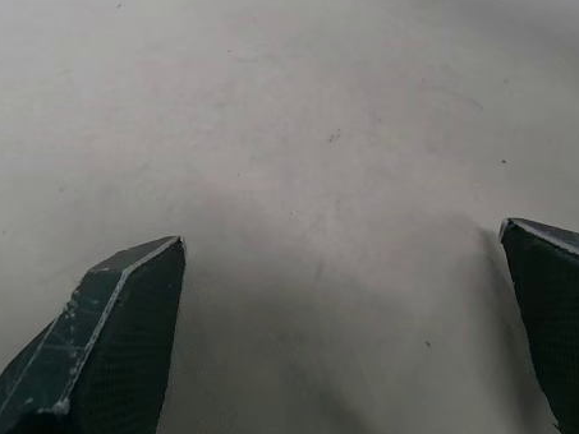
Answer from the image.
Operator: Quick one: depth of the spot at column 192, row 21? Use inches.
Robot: It's about 6.4 in away.
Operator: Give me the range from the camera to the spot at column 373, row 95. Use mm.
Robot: Maybe 136 mm.
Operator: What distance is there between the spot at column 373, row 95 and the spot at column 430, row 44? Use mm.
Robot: Roughly 29 mm.
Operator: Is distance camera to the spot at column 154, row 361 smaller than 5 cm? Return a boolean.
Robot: false
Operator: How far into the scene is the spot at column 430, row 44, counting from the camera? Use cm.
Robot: 14.8 cm or so.
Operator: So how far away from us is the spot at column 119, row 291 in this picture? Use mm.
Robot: Maybe 71 mm.
